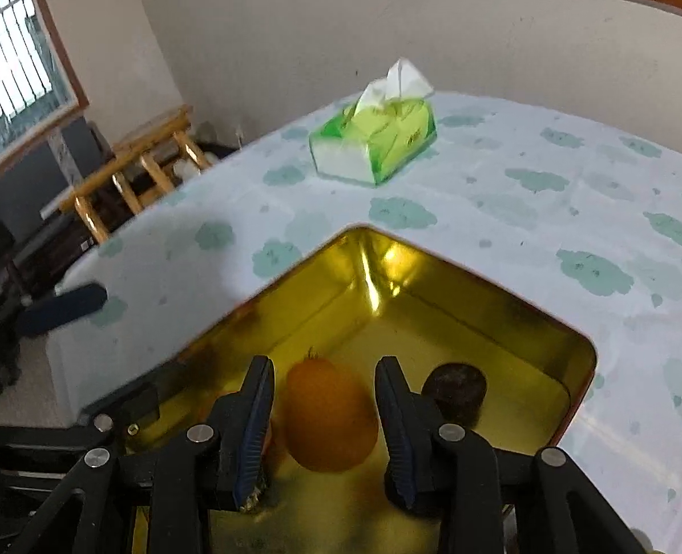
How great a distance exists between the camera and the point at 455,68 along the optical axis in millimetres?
714

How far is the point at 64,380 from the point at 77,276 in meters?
0.199

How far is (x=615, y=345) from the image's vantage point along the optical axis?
17.0 cm

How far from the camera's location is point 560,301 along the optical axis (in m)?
0.206

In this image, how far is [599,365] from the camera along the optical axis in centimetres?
16.6

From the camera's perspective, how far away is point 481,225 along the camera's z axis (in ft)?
0.917

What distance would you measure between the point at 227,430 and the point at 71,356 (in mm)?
325

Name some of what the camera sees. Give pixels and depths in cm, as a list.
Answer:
- dark brown round fruit (456, 391): 16.1 cm
- orange fruit (330, 416): 15.7 cm

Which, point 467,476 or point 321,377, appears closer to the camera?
point 467,476

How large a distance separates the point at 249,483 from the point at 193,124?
2.932m

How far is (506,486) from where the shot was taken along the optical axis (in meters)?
0.064

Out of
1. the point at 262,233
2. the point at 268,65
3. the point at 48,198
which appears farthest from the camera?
the point at 48,198

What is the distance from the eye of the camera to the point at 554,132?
0.373 meters

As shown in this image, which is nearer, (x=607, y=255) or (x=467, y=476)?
(x=467, y=476)

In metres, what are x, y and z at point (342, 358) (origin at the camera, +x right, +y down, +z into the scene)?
(0.001, 0.052, 0.219)

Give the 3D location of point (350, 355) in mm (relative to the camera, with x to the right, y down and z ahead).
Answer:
(6, 50, 220)

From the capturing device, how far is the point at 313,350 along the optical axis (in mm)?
229

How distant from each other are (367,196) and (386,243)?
14.0cm
